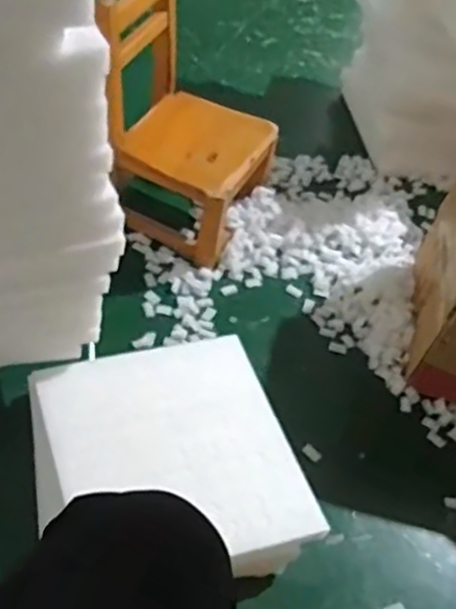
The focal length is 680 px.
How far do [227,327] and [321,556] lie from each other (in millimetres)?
441

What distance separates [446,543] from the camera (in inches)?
40.17

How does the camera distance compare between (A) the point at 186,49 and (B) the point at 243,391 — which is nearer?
(B) the point at 243,391

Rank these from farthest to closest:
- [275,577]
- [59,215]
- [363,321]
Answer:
[363,321]
[275,577]
[59,215]

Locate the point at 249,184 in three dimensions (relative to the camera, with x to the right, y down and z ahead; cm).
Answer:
(3.7, -22.7, 135.4)

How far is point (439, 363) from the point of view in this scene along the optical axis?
1.175m

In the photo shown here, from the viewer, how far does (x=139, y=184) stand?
1375 mm

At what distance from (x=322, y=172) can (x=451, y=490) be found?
0.758m

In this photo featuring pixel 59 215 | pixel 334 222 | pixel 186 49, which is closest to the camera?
pixel 59 215

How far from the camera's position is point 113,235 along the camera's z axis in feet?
2.837

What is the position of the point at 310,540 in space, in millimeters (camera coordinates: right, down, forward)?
(111, 316, 903)

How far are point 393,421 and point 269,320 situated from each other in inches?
10.92

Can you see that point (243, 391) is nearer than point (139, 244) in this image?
Yes

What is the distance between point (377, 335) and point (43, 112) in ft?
2.491

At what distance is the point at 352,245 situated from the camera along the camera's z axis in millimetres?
1395

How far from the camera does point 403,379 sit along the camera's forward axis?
3.940ft

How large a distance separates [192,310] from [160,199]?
28.0 centimetres

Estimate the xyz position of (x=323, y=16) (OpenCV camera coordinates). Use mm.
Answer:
(256, -793, 2032)

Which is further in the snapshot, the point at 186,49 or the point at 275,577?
the point at 186,49

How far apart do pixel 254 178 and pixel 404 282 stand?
1.126 feet

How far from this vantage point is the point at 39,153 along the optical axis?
0.737 meters

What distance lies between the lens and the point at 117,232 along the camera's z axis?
867 millimetres

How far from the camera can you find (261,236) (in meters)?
1.350
